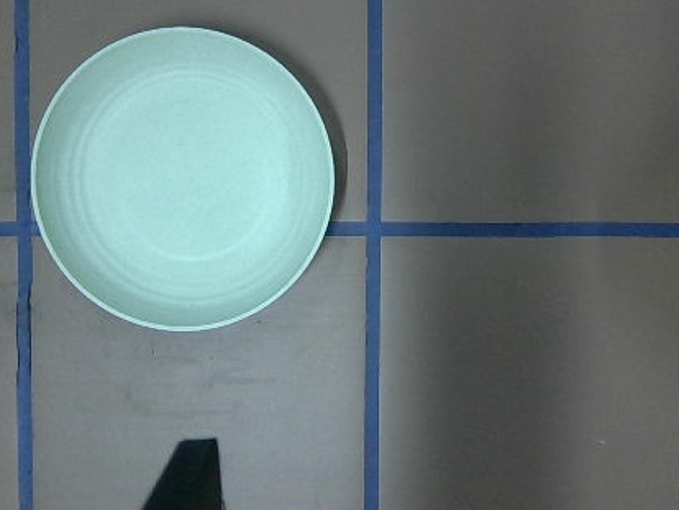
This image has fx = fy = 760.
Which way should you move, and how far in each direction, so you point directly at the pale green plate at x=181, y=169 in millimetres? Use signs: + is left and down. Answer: 155, -27
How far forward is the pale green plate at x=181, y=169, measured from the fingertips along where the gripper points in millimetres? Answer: 366
